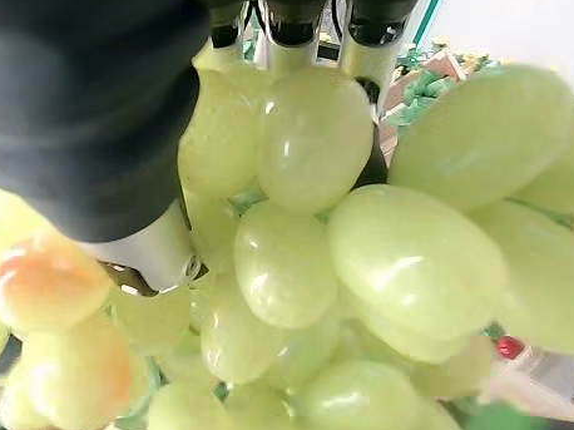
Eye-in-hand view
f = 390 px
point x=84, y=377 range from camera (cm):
9.3
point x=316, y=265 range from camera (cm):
9.0
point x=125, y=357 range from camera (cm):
10.2
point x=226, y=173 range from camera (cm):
9.2
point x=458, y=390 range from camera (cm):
13.0
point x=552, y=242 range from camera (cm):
9.2
